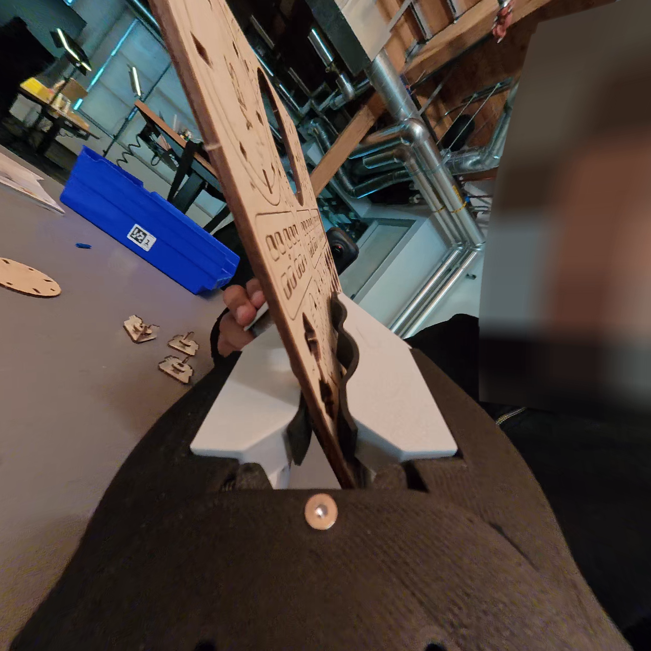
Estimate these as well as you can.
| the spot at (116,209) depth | 0.48 m |
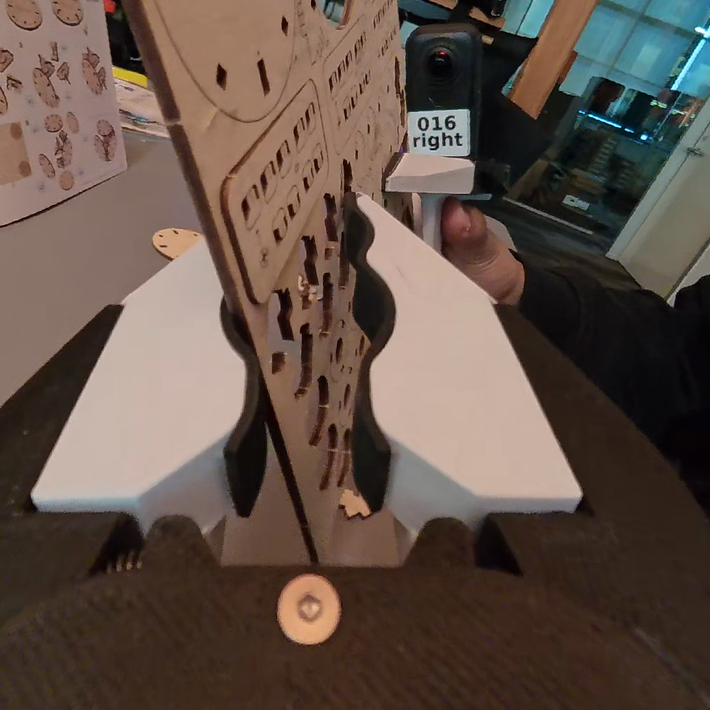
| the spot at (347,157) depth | 0.14 m |
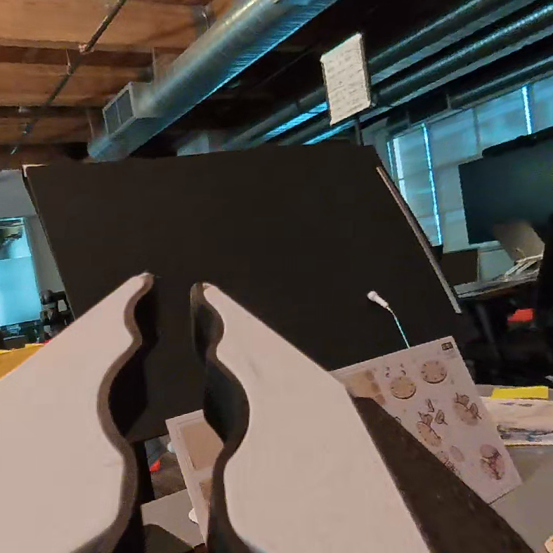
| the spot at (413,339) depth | 0.65 m |
